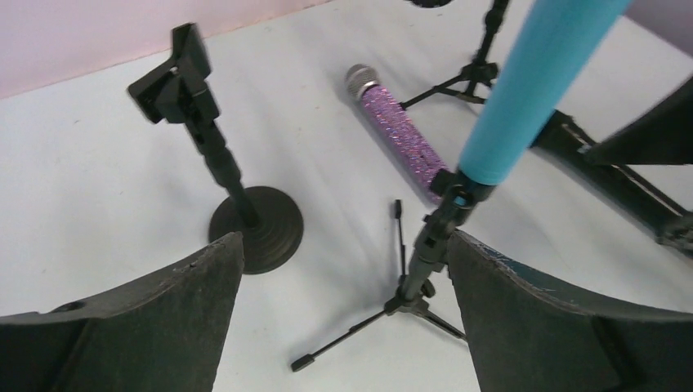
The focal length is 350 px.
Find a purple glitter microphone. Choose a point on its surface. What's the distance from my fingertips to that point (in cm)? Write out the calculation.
Where the fingertips would meet: at (345, 241), depth: about 14.9 cm
Purple glitter microphone: at (422, 162), depth: about 42.1 cm
Ahead = object depth - fingertip depth = 42.1 - 14.9 = 27.2 cm
Right of the fingertips: about 8.9 cm
Down from the fingertips: about -5.9 cm
Total distance = sqrt(ahead^2 + right^2 + down^2) = sqrt(27.2^2 + 8.9^2 + (-5.9)^2) = 29.2 cm
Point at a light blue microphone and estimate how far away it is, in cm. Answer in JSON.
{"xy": [566, 26], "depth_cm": 14.4}
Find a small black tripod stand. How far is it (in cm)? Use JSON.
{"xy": [414, 306], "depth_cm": 33.3}
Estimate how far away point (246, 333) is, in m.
0.358
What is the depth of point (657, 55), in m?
0.566
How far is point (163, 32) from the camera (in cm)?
60.1
